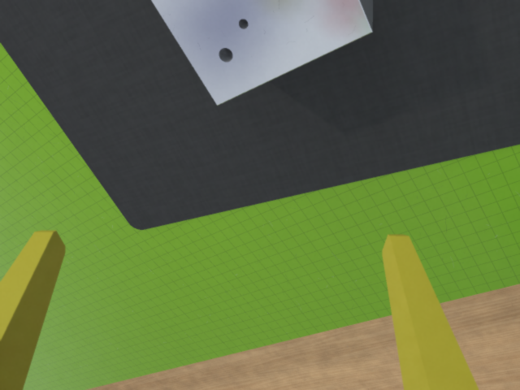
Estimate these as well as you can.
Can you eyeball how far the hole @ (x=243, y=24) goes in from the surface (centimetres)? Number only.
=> 1
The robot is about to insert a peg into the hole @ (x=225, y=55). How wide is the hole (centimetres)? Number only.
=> 1
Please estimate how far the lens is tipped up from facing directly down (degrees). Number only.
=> 38
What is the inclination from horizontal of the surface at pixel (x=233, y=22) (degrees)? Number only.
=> 0
